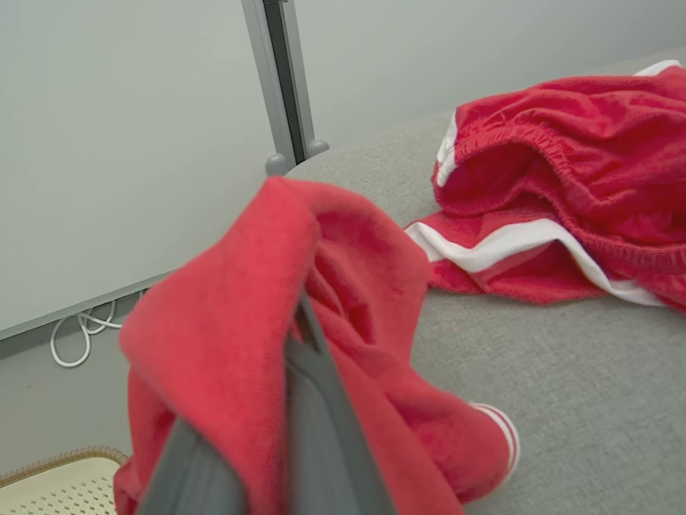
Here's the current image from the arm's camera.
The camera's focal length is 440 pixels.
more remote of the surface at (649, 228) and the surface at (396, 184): the surface at (396, 184)
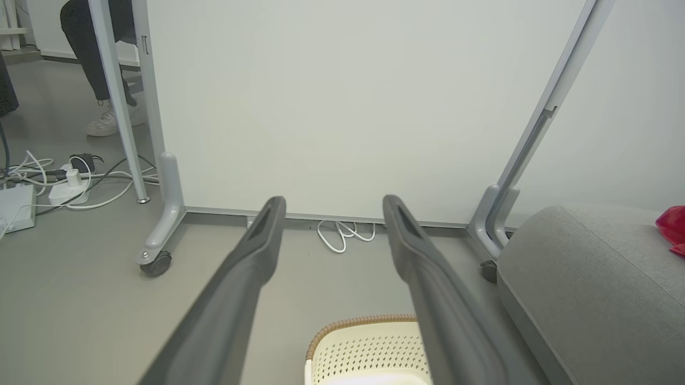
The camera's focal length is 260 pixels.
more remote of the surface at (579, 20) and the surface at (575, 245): the surface at (579, 20)
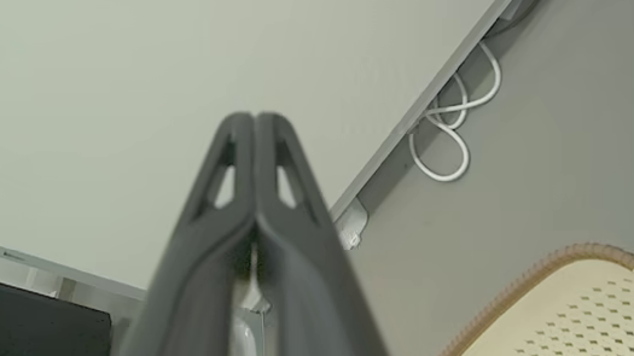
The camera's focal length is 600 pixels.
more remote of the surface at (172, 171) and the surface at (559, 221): the surface at (172, 171)
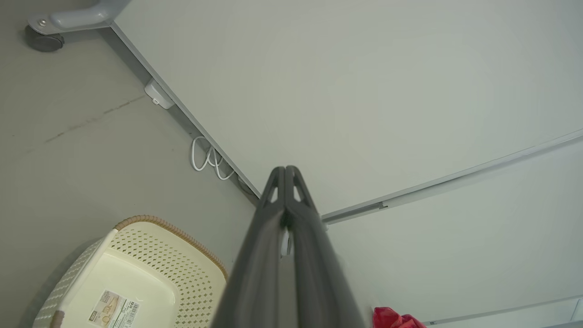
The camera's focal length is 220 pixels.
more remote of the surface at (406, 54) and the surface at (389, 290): the surface at (389, 290)
